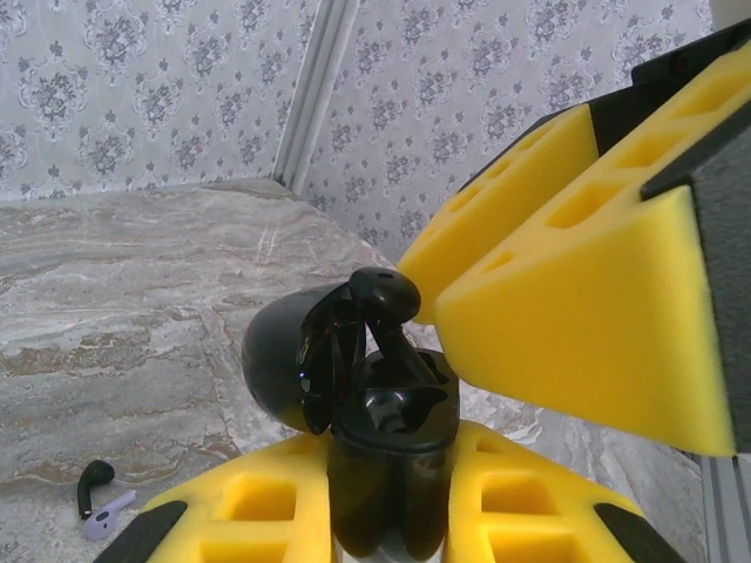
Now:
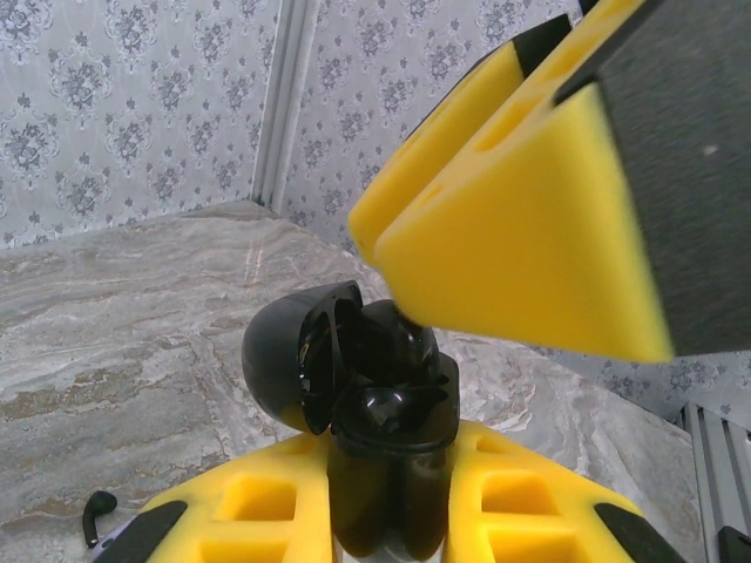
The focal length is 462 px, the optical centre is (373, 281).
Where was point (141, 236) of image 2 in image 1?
[159, 202]
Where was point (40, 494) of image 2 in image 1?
[36, 456]
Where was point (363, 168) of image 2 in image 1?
[390, 158]
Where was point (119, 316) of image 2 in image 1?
[131, 281]
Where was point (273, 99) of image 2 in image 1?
[307, 78]
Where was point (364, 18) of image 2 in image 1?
[409, 4]
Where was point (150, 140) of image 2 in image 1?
[179, 105]
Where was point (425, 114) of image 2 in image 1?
[461, 109]
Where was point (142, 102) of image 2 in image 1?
[175, 65]
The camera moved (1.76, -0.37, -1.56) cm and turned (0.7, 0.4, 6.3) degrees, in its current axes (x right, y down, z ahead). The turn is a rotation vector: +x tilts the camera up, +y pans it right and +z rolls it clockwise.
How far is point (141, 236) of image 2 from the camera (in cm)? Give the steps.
Same point in image 1: (159, 202)
Lens distortion: small
Without the rotation = (159, 202) rotated by (-0.7, -0.4, -6.3) degrees = (148, 232)
Shift in x = 148 - 141 = 7 px, too small to triangulate
Depth by eye ~ 58.0 cm
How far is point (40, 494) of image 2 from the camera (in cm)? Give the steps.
Same point in image 1: (36, 456)
Lens distortion: small
Without the rotation = (36, 456) rotated by (-0.7, -0.4, -6.3) degrees = (51, 500)
Shift in x = 51 - 40 = 11 px
Pixels from centre = 51 - 373 = -322 px
Depth = (focal length * move right - pixels from centre * move ahead) / shift = (462 * 1.76 - (-322) * (-1.56)) / 11 = (813.12 - 502.32) / 11 = 310.8 / 11 = 28.3 cm
